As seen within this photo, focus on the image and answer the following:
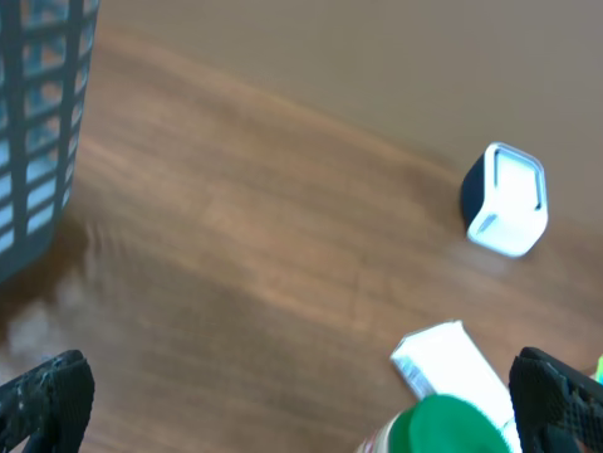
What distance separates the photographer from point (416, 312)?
0.398 meters

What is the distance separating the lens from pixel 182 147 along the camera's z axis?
0.454 metres

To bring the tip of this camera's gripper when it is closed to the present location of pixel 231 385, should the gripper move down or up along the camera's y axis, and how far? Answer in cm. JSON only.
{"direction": "down", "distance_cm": 7.6}

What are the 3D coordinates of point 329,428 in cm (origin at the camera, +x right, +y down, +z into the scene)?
(2.0, 14.2, 28.5)

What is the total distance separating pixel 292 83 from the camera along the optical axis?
2.019 ft

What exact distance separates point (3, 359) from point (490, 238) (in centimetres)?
50.4

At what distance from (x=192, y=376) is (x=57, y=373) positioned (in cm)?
21.2

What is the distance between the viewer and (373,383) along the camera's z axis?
32.4 cm

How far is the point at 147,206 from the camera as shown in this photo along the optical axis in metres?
0.374

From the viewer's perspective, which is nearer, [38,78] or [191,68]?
[38,78]

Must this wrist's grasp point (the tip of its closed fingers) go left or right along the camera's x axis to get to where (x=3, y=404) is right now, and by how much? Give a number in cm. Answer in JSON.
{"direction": "left", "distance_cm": 4.9}

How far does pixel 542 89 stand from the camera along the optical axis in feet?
1.837

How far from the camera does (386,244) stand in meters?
0.457

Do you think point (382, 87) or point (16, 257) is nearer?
point (16, 257)

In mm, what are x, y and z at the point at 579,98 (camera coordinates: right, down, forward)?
(386, -177, 559)

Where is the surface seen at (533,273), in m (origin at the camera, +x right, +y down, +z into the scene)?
(0.299, 0.061, 0.520)

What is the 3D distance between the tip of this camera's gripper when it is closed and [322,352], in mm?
242

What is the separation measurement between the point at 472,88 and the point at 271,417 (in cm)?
51.5

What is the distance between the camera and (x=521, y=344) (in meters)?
0.419

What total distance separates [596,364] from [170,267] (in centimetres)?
45.4

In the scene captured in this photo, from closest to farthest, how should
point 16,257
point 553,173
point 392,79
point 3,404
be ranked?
1. point 3,404
2. point 16,257
3. point 392,79
4. point 553,173

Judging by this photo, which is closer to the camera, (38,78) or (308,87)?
(38,78)

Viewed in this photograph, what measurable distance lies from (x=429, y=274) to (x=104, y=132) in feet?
1.243

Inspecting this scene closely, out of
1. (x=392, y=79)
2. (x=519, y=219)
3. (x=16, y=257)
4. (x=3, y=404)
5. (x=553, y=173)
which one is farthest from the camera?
(x=553, y=173)

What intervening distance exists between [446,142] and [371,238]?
270mm

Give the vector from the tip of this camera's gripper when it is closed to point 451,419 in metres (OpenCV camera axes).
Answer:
(0.083, 0.072, 0.127)

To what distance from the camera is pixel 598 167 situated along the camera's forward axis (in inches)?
24.24
